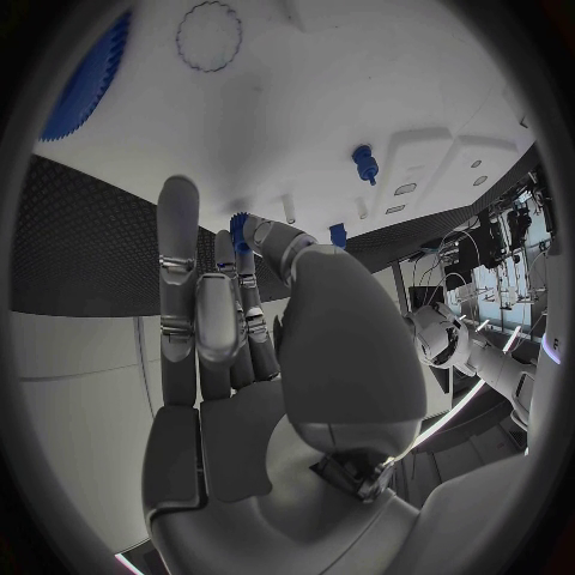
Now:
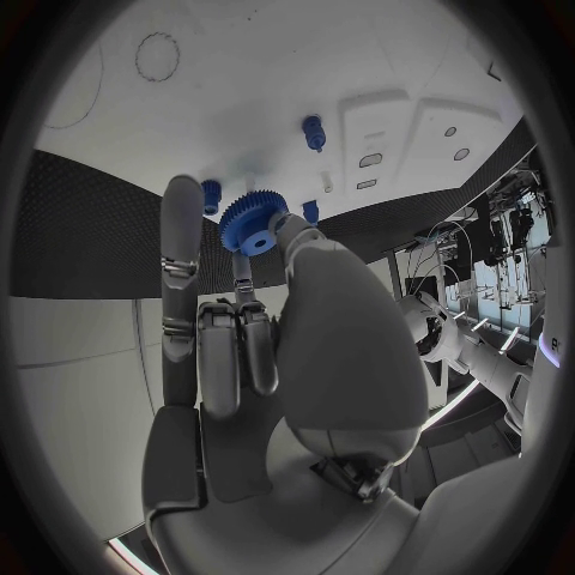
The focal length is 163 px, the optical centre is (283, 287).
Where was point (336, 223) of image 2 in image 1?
[356, 241]
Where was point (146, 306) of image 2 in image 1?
[148, 323]
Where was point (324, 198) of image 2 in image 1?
[354, 222]
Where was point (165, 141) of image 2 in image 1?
[195, 155]
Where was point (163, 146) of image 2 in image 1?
[191, 160]
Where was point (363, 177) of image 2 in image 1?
[395, 203]
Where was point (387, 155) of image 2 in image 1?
[420, 184]
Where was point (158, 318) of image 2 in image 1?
[160, 331]
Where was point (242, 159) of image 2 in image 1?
[282, 183]
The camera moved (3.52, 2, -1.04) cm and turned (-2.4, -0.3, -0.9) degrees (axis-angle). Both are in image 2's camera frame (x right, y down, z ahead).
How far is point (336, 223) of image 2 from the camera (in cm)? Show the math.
In image 1: (356, 241)
Lens distortion: too large to triangulate
Depth by eye ~ 29.6 cm
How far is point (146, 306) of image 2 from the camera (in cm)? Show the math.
In image 1: (148, 323)
Lens distortion: too large to triangulate
Depth by eye ~ 94.6 cm
